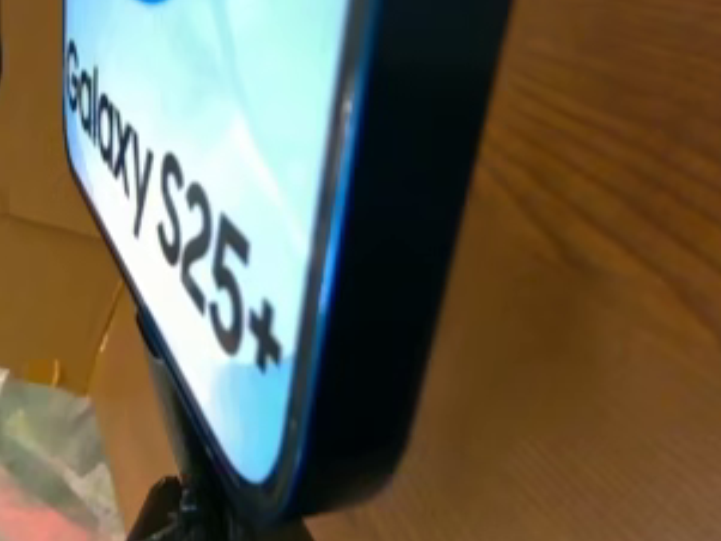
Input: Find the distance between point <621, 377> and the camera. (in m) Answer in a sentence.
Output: The depth is 0.347 m.
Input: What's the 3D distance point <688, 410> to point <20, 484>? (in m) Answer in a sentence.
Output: They're about 0.932 m apart.
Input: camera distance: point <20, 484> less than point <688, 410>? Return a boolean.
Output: False
